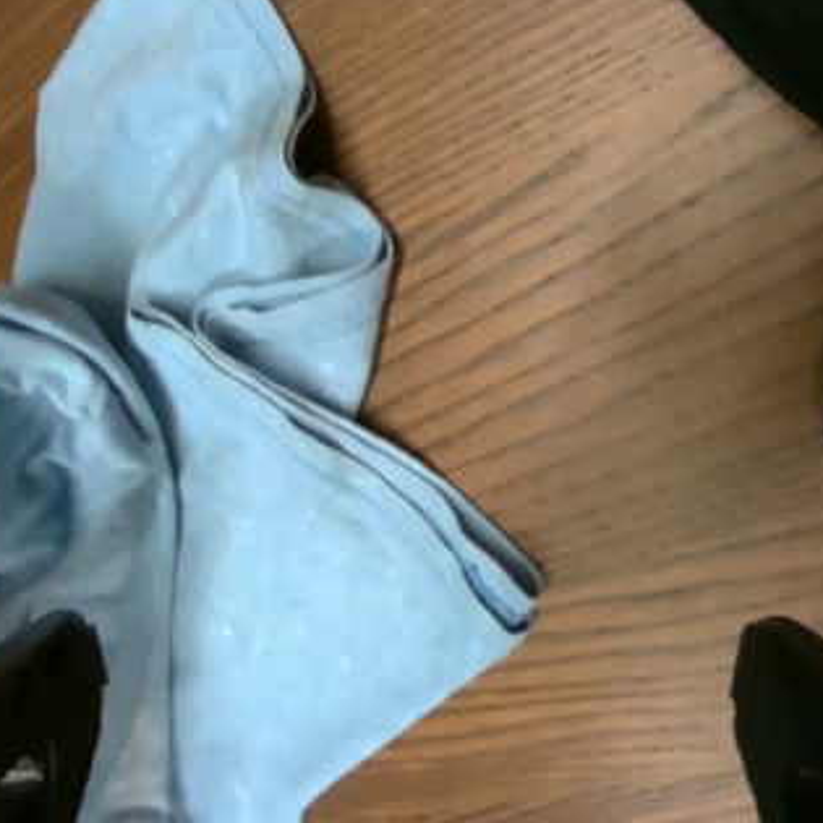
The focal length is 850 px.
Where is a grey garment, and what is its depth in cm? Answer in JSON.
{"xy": [90, 448], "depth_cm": 28.5}
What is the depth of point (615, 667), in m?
0.267
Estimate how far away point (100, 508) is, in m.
0.293
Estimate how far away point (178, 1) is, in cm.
27.1
